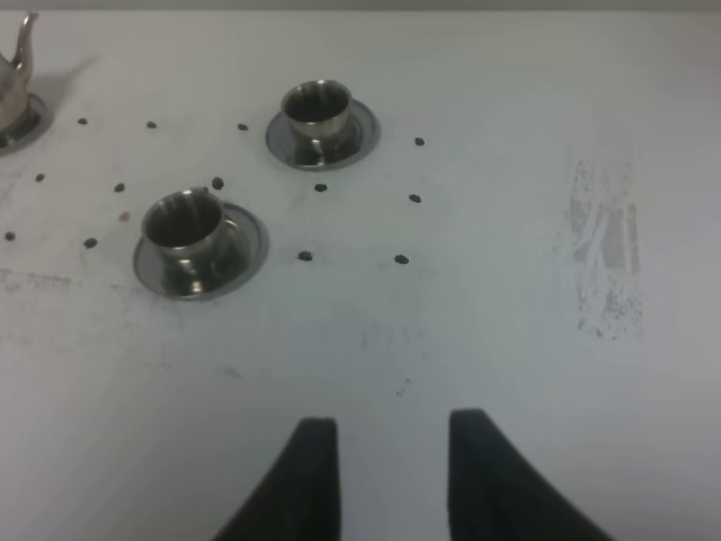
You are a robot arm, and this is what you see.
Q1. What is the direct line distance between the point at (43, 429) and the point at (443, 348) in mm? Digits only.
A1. 247

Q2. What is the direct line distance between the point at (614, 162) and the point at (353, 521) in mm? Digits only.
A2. 338

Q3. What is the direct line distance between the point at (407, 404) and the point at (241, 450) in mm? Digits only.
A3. 100

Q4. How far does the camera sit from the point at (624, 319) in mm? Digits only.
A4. 436

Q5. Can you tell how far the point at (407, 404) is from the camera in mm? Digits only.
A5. 408

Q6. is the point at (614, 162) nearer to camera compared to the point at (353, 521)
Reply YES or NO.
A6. NO

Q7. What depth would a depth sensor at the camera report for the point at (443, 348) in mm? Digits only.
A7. 432

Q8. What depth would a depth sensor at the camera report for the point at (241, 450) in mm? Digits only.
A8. 397

